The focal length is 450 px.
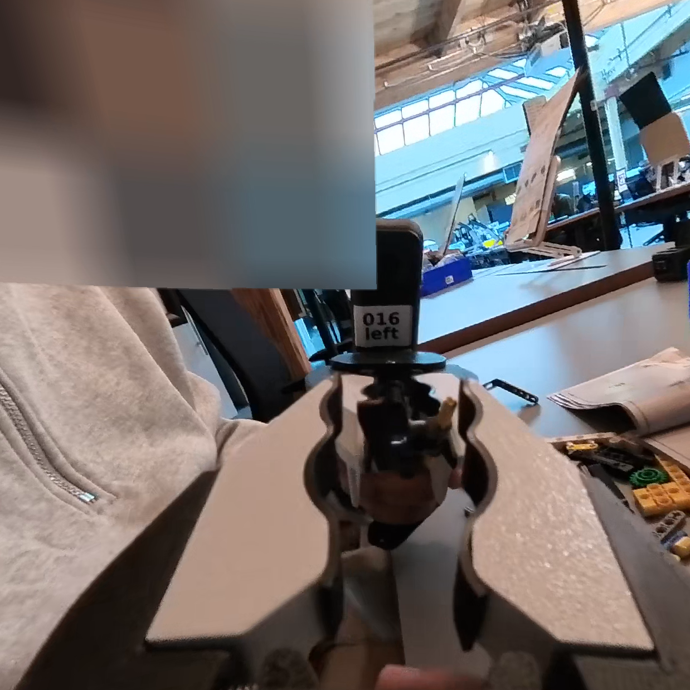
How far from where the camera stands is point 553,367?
0.548 metres

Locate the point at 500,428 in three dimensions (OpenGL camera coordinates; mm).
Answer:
(38, -21, -101)

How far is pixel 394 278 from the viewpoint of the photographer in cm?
28.9

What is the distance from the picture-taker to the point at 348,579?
29.2 cm

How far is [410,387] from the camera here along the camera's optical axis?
9.31 inches

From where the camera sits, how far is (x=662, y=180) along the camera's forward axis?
8.599ft

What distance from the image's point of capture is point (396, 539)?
0.268m

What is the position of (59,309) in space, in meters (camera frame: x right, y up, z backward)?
(-0.151, 0.014, -0.276)

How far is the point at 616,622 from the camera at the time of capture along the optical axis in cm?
5.4

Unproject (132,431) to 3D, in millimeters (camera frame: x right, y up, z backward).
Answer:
(-118, -53, -270)

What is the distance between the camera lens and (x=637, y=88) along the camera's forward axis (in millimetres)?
2550

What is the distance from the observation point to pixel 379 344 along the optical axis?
0.309 metres
